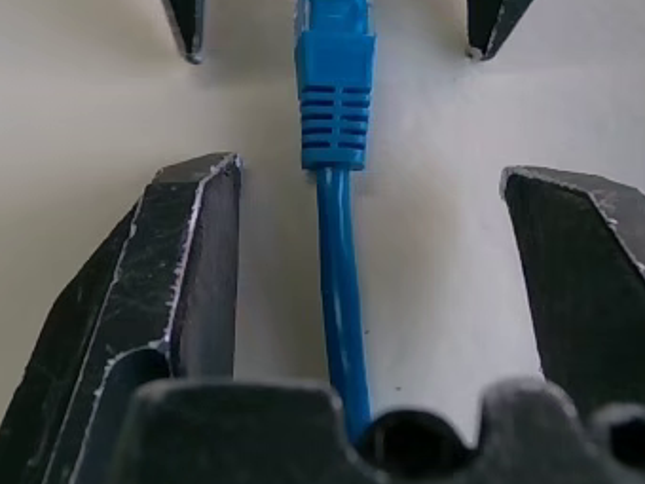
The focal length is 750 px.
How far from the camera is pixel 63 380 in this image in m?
0.063

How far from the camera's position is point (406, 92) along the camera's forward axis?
11.9 cm

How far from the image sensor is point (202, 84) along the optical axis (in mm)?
113

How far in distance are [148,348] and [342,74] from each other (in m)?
0.055

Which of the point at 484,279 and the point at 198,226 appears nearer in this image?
the point at 198,226

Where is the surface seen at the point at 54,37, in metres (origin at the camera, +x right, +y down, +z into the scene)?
(-0.040, -0.031, 0.110)

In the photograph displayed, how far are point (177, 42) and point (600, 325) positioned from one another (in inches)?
2.77

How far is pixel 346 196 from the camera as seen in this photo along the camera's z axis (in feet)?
0.341

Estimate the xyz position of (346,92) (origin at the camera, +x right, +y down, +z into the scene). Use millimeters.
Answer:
(3, -21, 105)

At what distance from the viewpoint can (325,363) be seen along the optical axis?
10.2 centimetres

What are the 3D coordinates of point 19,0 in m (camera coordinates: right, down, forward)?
(-0.046, -0.036, 0.110)

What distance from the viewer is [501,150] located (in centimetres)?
11.9

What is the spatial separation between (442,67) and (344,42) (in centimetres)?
2.4

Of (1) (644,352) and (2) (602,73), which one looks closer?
(1) (644,352)

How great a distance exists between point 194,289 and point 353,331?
0.033 metres

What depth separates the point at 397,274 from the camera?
109mm

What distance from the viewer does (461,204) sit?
114 millimetres

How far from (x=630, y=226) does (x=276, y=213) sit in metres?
0.050

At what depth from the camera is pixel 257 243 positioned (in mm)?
107
